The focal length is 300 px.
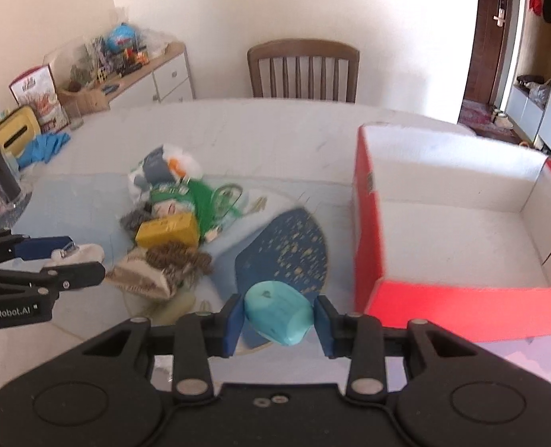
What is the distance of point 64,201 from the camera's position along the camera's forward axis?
45.4 centimetres

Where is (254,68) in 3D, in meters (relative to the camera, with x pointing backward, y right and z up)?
(-1.117, -0.088, 0.648)

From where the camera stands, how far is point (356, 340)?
0.263ft

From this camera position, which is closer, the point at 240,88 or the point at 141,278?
the point at 141,278

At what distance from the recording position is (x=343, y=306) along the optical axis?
0.284m

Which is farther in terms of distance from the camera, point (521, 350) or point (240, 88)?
point (240, 88)

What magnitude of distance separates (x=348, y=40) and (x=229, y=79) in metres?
0.581

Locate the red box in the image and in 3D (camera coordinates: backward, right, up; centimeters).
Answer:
[483,303], at (-17.3, 15.2, -5.8)

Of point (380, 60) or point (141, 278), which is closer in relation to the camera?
point (141, 278)

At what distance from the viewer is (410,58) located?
1046mm

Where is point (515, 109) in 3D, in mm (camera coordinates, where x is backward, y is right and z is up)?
(-2015, 2320, 1138)

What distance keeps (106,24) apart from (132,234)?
1.342m

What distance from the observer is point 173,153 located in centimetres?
39.4

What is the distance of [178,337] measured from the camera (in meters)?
0.079

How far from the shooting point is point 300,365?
0.802 ft

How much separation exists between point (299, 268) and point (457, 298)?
0.588ft

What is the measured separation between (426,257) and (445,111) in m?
1.225

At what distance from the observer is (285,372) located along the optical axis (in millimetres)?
241

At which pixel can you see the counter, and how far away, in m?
(271, 128), 0.549 m
